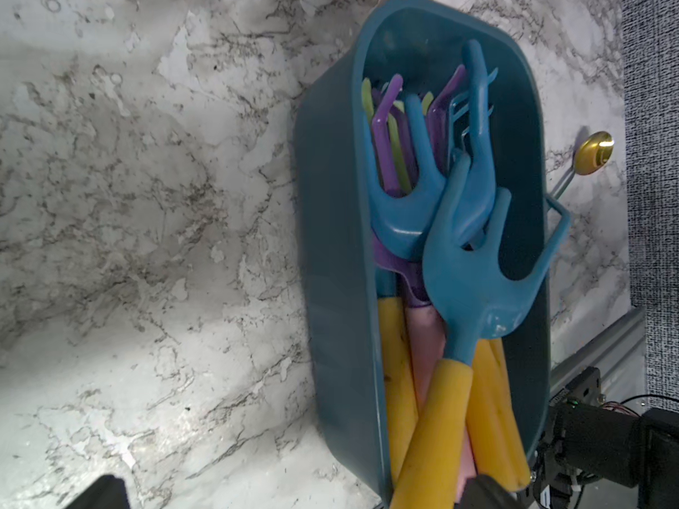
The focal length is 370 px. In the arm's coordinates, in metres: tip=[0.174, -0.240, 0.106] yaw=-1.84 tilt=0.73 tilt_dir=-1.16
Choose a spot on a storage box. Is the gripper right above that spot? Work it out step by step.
Storage box: at (338, 287)
Going straight down, the gripper lands at: (169, 391)
Offset right in the image ≈ 0.068 m
Offset up in the image ≈ 0.045 m
Image right, in the arm's axes = (cos(yaw), sin(yaw)) = (cos(-1.84), sin(-1.84)) = (-0.266, -0.964)
Image up, in the arm's axes = (-sin(yaw), cos(yaw)) = (0.964, -0.266)
Move = offset right × image right + offset up × image up = 0.068 × (-0.266, -0.964) + 0.045 × (0.964, -0.266) = (0.025, -0.078) m
Goal = tip + move = (0.174, -0.240) + (0.025, -0.078) = (0.199, -0.318) m
Distance to move = √(0.025² + (-0.078)²) = 0.082 m
Lined up (within 0.02 m)? 0.082 ≥ 0.02, so no
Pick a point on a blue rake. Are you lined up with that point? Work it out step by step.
Blue rake: at (463, 287)
Going straight down, the gripper lands at: (169, 391)
Offset right in the image ≈ 0.120 m
Offset up in the image ≈ 0.044 m
Image right, in the arm's axes = (cos(yaw), sin(yaw)) = (cos(-1.84), sin(-1.84)) = (-0.266, -0.964)
Image up, in the arm's axes = (-sin(yaw), cos(yaw)) = (0.964, -0.266)
Move = offset right × image right + offset up × image up = 0.120 × (-0.266, -0.964) + 0.044 × (0.964, -0.266) = (0.010, -0.127) m
Goal = tip + move = (0.174, -0.240) + (0.010, -0.127) = (0.184, -0.367) m
Distance to move = √(0.010² + (-0.127)²) = 0.127 m
Lined up (within 0.02 m)? 0.127 ≥ 0.02, so no
